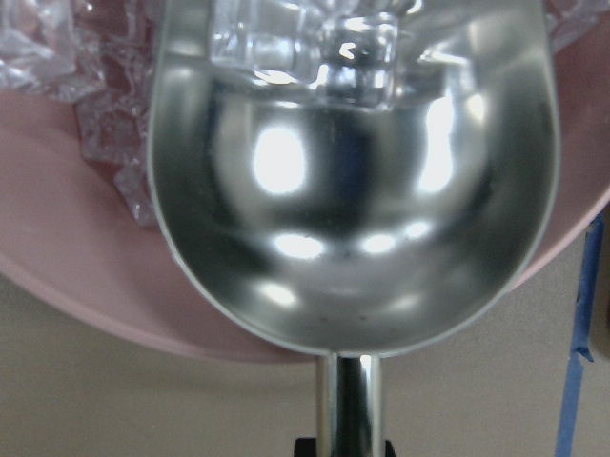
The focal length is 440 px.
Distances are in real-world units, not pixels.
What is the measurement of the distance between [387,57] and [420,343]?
0.08 m

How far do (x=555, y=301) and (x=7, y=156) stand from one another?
0.25 m

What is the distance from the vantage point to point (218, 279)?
0.11 metres

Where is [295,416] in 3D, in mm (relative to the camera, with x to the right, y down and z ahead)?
(-5, 95, 221)

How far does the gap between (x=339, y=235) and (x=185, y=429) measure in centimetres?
15.0

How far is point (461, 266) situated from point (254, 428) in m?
0.15

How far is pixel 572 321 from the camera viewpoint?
0.23m

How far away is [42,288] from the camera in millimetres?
104

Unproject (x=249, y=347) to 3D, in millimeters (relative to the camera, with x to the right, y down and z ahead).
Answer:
(-15, 31, 115)

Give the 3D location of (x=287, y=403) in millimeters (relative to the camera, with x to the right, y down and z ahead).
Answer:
(-9, 88, 219)

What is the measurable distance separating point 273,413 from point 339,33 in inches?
7.01

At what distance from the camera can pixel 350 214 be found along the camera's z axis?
12.2 centimetres

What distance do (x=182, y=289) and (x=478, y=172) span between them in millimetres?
89

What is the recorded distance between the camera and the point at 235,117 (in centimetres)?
12.1

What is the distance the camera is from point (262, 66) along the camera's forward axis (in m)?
0.12

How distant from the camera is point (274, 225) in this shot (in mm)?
120

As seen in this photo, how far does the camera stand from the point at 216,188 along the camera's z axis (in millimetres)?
116

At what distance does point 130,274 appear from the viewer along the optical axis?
0.409 feet
